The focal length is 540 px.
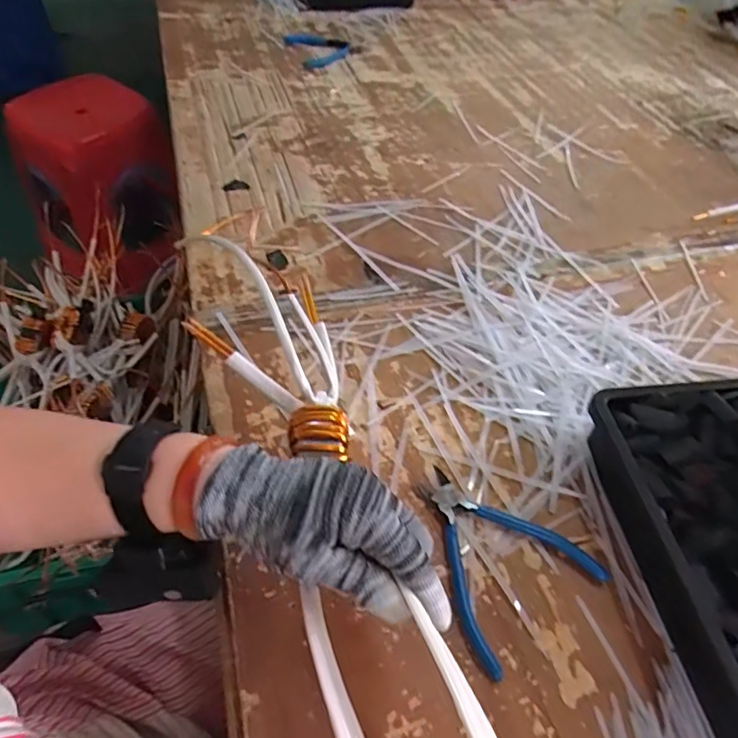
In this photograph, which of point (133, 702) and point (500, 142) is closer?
point (133, 702)

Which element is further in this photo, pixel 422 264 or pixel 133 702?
pixel 422 264

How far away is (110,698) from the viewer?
17.15 inches

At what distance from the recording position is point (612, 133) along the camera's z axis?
846 mm

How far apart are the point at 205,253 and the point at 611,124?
2.251 feet

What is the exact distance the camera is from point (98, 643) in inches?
18.53

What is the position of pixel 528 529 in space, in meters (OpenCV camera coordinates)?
(0.126, 0.127, 0.427)

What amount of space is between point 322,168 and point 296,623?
56.5cm

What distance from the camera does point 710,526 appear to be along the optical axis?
390 mm

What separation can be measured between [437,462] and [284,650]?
0.615ft

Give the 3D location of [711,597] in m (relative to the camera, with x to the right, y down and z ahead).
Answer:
(0.229, 0.152, 0.359)

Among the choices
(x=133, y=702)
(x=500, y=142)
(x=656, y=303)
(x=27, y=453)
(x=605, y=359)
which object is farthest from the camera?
(x=500, y=142)

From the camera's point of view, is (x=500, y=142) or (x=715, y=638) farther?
(x=500, y=142)

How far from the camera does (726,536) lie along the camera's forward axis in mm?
390

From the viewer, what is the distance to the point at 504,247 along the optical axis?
63.9 centimetres

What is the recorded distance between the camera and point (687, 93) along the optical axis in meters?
0.95

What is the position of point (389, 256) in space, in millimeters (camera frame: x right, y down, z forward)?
(23, -129, 616)

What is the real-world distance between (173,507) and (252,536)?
0.05 m

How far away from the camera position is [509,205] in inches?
27.15

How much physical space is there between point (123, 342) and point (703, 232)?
2.934 feet

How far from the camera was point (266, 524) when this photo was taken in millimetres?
288

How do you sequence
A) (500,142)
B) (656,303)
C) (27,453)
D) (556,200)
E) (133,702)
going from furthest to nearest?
1. (500,142)
2. (556,200)
3. (656,303)
4. (133,702)
5. (27,453)

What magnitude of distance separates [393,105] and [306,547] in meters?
0.78
